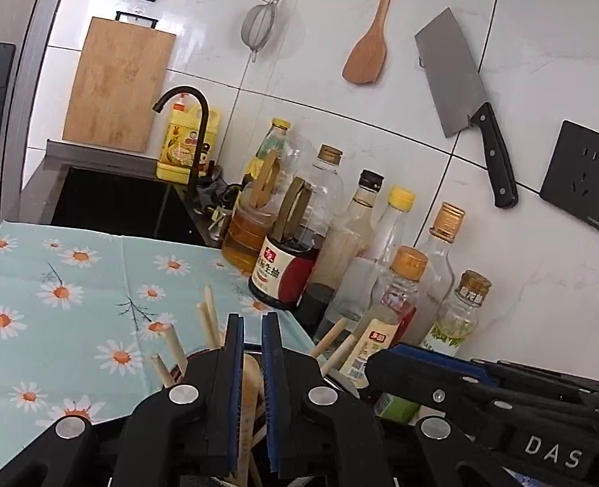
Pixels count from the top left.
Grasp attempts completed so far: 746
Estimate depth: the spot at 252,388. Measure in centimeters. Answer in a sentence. The distance between the camera and the spot at 252,388 comes out to 18.4 centimetres.
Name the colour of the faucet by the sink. Black
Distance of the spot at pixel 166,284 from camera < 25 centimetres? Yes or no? No.
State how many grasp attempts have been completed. 746 grasp attempts have been completed.
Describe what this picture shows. A black gripper reaches over a container of wooden sticks in a kitchen, with a floral-covered counter, a row of bottles, a sink and utensils hanging on a tiled wall.
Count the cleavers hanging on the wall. There is one cleaver on the wall.
